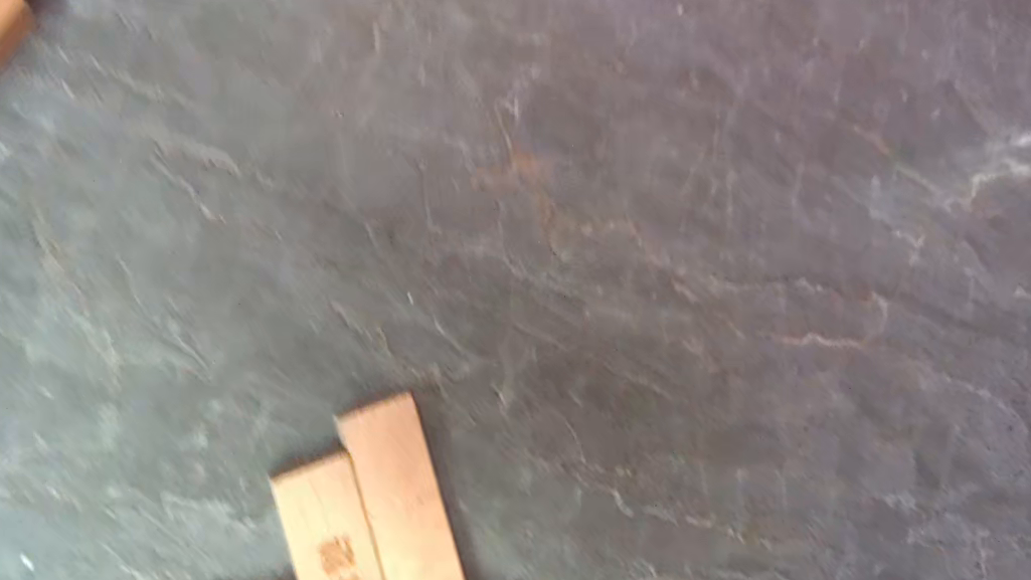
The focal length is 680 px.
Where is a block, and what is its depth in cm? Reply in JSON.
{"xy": [382, 435], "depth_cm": 21.9}
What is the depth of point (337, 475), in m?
0.212
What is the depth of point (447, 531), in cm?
22.2
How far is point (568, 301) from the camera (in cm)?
26.0
